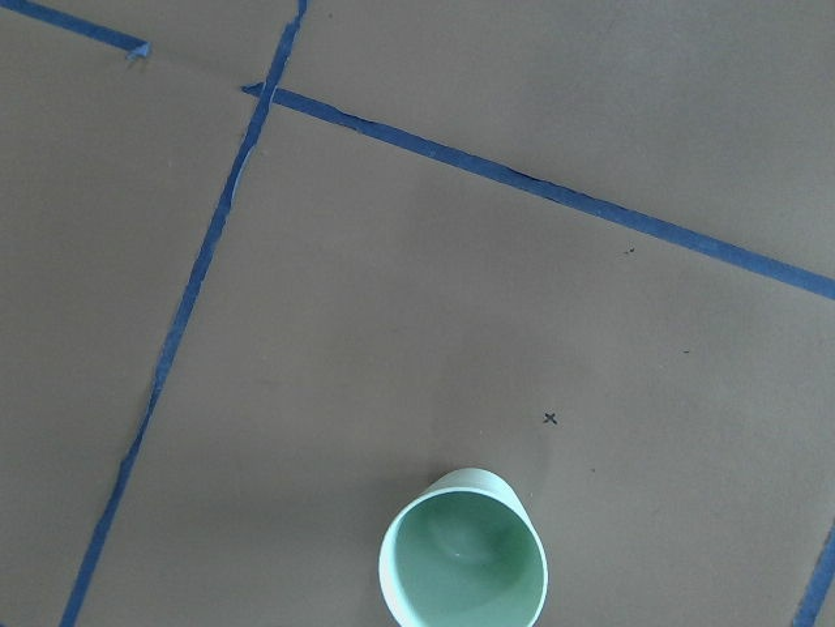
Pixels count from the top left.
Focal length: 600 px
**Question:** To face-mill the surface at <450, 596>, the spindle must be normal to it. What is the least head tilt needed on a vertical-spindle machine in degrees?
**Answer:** Approx. 84 deg

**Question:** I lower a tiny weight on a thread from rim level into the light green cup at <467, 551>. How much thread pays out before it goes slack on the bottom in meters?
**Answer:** Approx. 0.078 m

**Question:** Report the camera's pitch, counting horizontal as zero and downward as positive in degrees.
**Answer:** Approx. 81 deg

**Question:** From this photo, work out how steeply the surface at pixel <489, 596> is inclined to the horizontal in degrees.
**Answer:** Approx. 84 deg

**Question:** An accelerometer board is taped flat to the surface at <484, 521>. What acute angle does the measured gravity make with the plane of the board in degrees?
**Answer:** Approx. 89 deg

